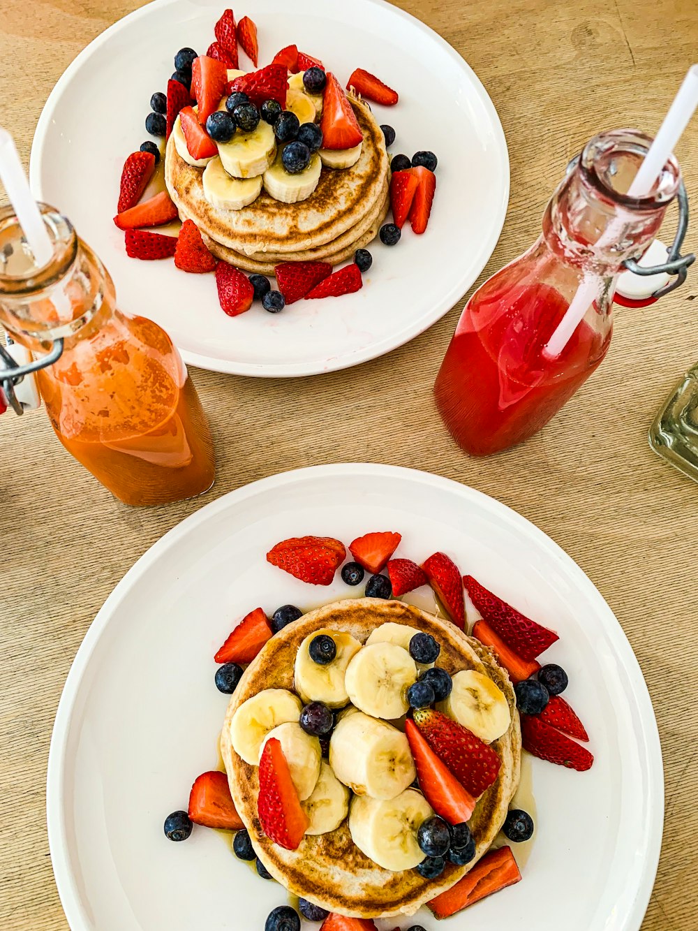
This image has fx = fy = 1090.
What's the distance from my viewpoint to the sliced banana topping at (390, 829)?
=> That's 43.0 centimeters.
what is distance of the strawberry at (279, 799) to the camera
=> About 42.5 centimeters.
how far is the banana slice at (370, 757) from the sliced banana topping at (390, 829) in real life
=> My estimate is 3.0 centimeters.
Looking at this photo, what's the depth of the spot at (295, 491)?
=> The depth is 50.9 centimeters.
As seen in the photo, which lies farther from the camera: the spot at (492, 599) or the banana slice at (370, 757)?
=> The spot at (492, 599).
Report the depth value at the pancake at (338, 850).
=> 44.7 centimeters.
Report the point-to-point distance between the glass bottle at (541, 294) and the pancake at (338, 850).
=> It comes to 24.4 centimeters.
